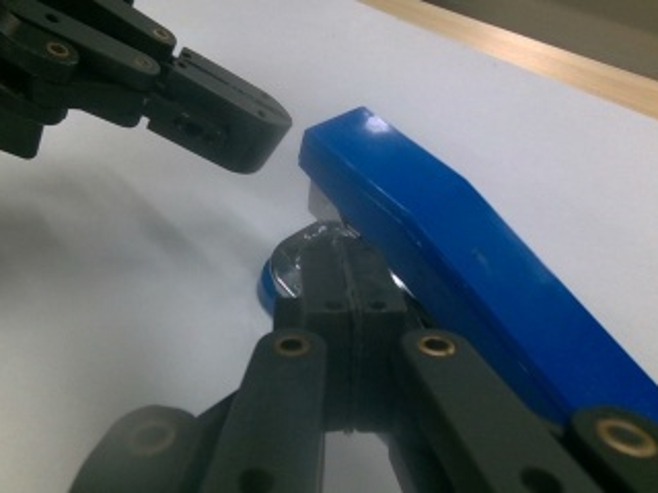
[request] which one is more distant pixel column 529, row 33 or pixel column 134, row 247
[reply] pixel column 529, row 33
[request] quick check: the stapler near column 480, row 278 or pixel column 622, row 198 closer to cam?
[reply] The stapler near column 480, row 278 is closer.
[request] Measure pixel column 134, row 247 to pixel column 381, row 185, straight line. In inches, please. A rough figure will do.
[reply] roughly 4 in
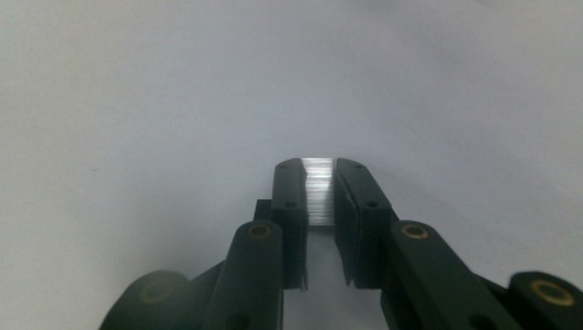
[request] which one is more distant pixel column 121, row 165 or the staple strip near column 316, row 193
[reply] pixel column 121, row 165
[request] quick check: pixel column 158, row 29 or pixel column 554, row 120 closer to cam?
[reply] Pixel column 554, row 120 is closer.
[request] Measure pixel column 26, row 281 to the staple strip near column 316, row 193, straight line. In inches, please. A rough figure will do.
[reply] roughly 5 in
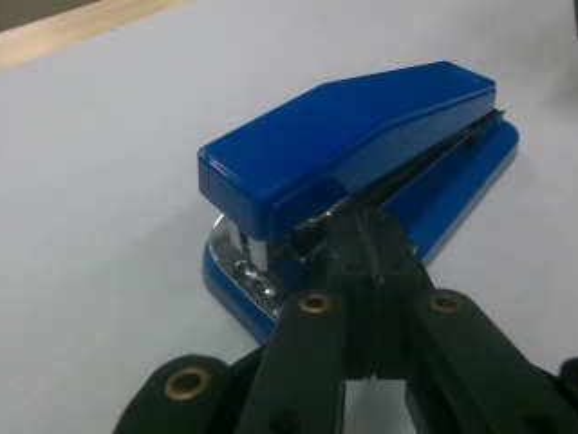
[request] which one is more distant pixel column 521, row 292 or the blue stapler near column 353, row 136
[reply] pixel column 521, row 292
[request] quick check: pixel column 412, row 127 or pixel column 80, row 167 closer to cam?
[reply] Pixel column 412, row 127 is closer.
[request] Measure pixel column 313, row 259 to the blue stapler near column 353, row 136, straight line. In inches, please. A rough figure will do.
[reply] roughly 1 in
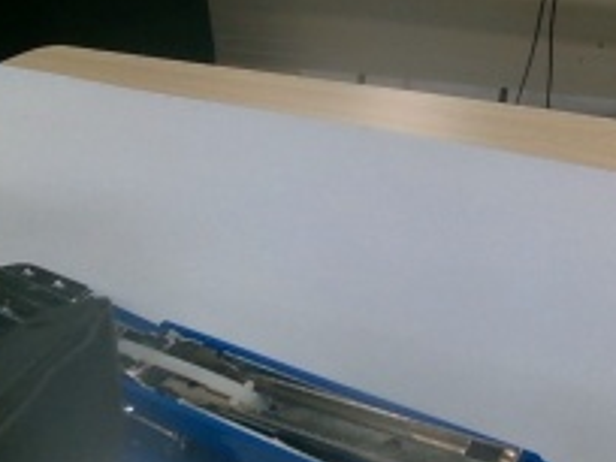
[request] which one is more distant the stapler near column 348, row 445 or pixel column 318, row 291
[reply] pixel column 318, row 291
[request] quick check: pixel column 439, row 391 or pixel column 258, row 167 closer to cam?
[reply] Pixel column 439, row 391 is closer.
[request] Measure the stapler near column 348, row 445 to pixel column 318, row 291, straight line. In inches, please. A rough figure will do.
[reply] roughly 4 in
